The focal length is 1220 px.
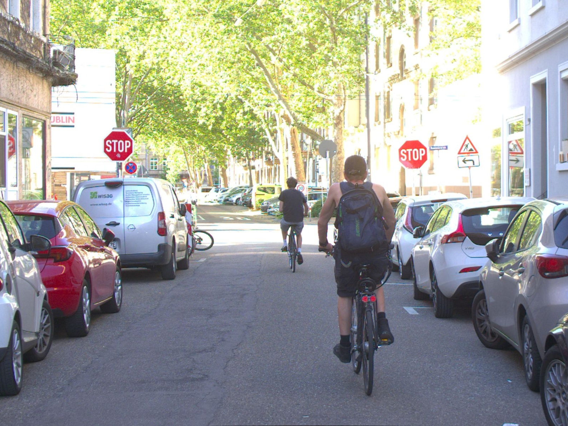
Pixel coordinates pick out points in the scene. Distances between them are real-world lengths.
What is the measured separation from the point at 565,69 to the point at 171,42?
39.9 metres

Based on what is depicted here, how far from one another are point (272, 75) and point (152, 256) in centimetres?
5353

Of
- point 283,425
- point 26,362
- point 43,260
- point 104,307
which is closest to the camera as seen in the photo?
point 283,425

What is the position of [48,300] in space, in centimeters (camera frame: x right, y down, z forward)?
(-208, 77, 1077)

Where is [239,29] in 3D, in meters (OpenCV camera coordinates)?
(-2.05, -8.49, 56.55)

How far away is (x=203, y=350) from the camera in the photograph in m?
11.3

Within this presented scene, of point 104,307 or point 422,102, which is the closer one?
point 104,307

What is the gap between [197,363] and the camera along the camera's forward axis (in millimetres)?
10488

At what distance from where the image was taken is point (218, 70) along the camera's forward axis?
2445 inches

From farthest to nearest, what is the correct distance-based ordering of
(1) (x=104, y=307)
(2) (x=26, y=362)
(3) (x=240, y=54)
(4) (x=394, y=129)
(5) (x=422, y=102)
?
(4) (x=394, y=129)
(5) (x=422, y=102)
(3) (x=240, y=54)
(1) (x=104, y=307)
(2) (x=26, y=362)

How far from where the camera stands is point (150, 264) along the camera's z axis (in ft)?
71.6

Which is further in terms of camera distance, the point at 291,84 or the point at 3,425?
the point at 291,84

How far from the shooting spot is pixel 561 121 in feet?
84.0

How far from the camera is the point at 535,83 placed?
28.2 meters

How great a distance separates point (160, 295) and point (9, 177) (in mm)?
9811

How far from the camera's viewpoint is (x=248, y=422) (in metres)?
7.85

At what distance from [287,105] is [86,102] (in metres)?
15.0

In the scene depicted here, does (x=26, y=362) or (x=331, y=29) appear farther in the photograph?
(x=331, y=29)

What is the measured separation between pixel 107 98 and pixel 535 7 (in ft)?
126

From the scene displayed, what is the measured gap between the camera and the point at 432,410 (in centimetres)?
838

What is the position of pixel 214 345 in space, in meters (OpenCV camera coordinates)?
(-0.67, 1.27, 11.66)

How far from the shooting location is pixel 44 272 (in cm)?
1056

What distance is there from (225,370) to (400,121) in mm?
60953
